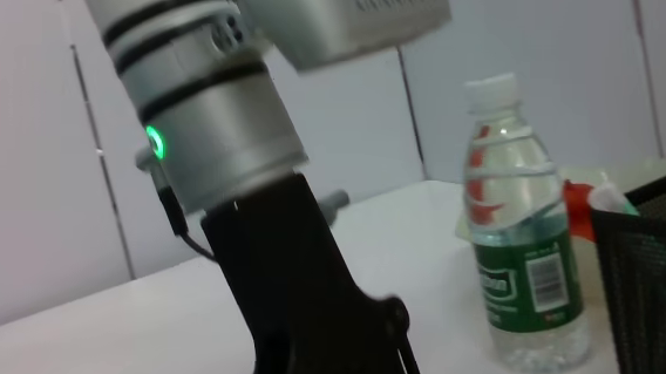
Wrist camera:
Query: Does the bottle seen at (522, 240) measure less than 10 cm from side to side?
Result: yep
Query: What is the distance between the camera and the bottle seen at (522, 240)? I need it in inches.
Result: 16.2 in
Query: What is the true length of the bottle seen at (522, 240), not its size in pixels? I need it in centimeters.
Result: 17.7 cm
